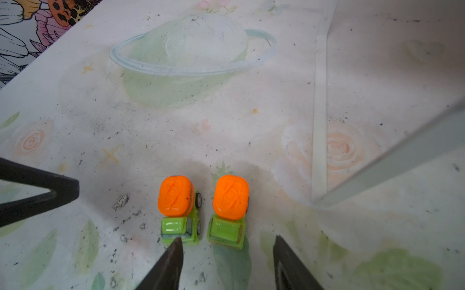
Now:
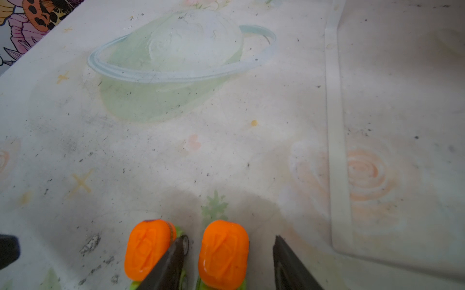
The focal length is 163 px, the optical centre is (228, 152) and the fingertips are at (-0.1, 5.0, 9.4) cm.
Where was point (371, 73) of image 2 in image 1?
[352, 73]
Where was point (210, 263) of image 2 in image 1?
[221, 200]
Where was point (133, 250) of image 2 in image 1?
[164, 193]
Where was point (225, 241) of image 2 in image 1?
[232, 186]
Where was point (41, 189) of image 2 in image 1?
[75, 160]
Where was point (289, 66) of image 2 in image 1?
[286, 65]
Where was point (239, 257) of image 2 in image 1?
[242, 197]
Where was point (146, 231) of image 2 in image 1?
[173, 181]
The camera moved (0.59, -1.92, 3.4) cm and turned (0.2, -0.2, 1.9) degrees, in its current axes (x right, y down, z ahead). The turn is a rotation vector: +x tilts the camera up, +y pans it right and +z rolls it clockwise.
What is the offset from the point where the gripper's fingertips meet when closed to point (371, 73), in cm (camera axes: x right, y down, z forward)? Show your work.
Match in image 1: (352, 73)
Lens distortion: small
With the camera's turn undone = (352, 73) rotated by (-0.2, 0.2, -1.9) degrees = (350, 69)
Shift in x = 350 − 371 = -21 px
Pixels from centre = 350 − 228 = 122 px
Depth = (focal length × move right − pixels from centre × move ahead) / shift = (163 × 0.59 − 122 × 3.4) / (-21) = (96.17 − 414.8) / (-21) = -318.63 / (-21) = 15.2 cm
Right of the camera ≈ 13.4 cm
Down from the camera ≈ -7.0 cm
Offset = (right, down, depth) − fingertips = (13.4, -7.0, 15.2) − (-0.1, 5.0, 9.4) = (13.5, -12.0, 5.8) cm
Would closing now pinch that exact spot? no
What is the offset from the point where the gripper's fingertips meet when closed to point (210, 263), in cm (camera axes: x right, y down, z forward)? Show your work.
Match in image 1: (221, 200)
Lens distortion: small
With the camera's turn undone = (221, 200) rotated by (-0.2, 0.2, -1.9) degrees = (223, 201)
Shift in y = 201 − 263 = -62 px
Pixels from centre = 201 − 152 = 49 px
Depth = (focal length × move down − pixels from centre × move ahead) / shift = (163 × (-1.92) − 49 × 3.4) / (-62) = (-312.96 − 166.6) / (-62) = -479.56 / (-62) = 7.7 cm
Right of the camera ≈ -0.8 cm
Down from the camera ≈ 4.9 cm
Offset = (right, down, depth) − fingertips = (-0.8, 4.9, 7.7) − (-0.1, 5.0, 9.4) = (-0.7, -0.1, -1.7) cm
Would closing now pinch that exact spot? yes
